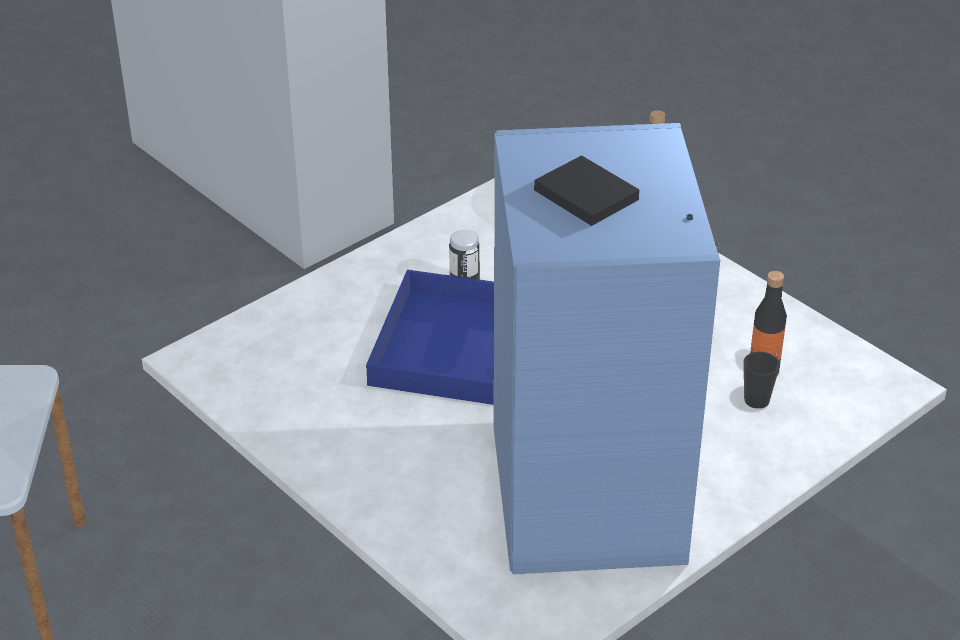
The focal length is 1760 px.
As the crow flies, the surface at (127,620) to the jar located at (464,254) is 1.13 meters.
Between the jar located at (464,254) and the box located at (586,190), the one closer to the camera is the box.
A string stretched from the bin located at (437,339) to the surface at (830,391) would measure 0.77 meters.
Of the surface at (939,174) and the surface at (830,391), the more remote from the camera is the surface at (939,174).
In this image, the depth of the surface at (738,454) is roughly 3.25 meters.
